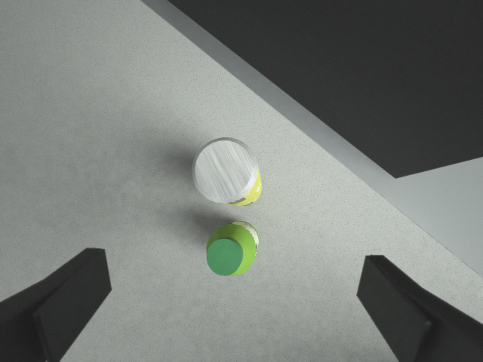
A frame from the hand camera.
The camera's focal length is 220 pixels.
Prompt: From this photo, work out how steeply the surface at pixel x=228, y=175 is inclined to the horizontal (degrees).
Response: 0

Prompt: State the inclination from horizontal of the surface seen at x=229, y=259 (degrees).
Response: 0

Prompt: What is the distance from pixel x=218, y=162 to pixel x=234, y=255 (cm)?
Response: 8

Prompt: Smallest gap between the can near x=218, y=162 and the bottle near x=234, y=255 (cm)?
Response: 2

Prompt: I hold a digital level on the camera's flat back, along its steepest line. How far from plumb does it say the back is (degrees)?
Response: 80

